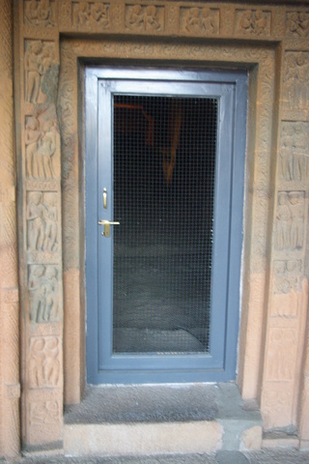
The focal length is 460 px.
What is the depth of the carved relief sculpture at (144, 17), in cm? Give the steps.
Edge pixels: (124, 17), (164, 17)
Physical size ≈ 19.5 cm
Apparent size = 164 - 124 = 40 px
Distance from the camera = focal length · physical size / apparent size = 460 · 19.5 / 40 = 224.2 cm
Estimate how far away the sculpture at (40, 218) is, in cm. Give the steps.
Edge pixels: (42, 192), (42, 251)
Physical size ≈ 33.7 cm
Apparent size = 251 - 192 = 59 px
Distance from the camera = focal length · physical size / apparent size = 460 · 33.7 / 59 = 262.7 cm
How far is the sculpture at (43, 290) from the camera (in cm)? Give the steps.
Edge pixels: (43, 264), (43, 322)
Physical size ≈ 30.5 cm
Apparent size = 322 - 264 = 58 px
Distance from the camera = focal length · physical size / apparent size = 460 · 30.5 / 58 = 241.9 cm
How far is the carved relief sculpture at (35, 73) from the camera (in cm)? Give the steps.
Edge pixels: (35, 40), (35, 104)
Physical size ≈ 31.8 cm
Apparent size = 104 - 40 = 64 px
Distance from the camera = focal length · physical size / apparent size = 460 · 31.8 / 64 = 228.6 cm
